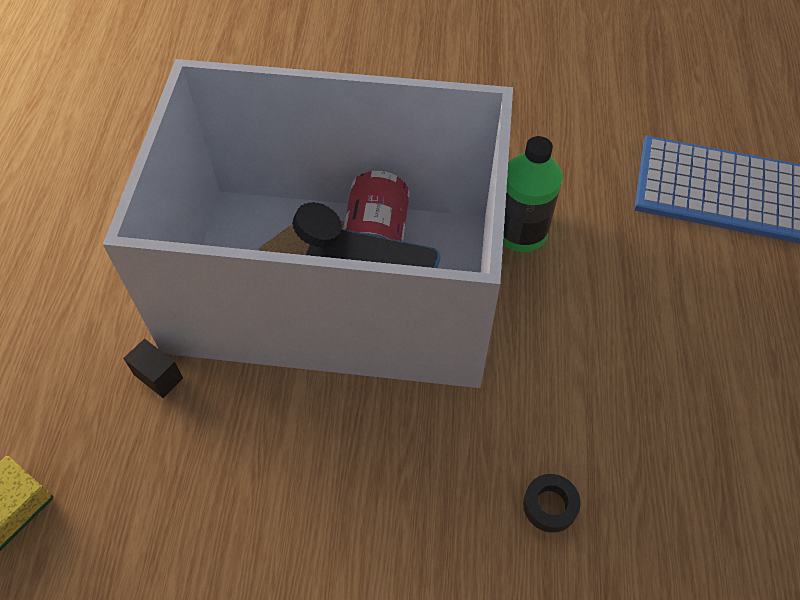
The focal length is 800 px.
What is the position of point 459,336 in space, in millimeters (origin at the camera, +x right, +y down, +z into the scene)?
(62, 38, 831)

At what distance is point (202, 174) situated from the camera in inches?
39.44

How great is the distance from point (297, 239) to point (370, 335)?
0.218m

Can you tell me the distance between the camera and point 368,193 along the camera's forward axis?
3.152ft

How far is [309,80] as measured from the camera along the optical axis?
2.921 feet

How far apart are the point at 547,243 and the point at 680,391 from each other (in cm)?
25.0

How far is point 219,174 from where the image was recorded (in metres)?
1.049

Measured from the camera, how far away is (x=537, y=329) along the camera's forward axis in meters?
0.968

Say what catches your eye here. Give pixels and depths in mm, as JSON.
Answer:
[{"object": "block", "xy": [153, 368], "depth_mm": 893}]

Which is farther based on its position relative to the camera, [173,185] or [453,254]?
[453,254]

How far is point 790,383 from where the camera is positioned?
929 mm

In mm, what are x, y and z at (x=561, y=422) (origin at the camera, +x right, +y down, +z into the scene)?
(182, 138, 903)

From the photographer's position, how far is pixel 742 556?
82.4 cm

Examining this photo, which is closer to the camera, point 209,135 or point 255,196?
point 209,135

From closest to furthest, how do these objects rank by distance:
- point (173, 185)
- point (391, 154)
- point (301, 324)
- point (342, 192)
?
1. point (301, 324)
2. point (173, 185)
3. point (391, 154)
4. point (342, 192)

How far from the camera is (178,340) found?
916 mm

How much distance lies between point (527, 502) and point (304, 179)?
19.36 inches

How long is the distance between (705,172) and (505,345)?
38.7 cm
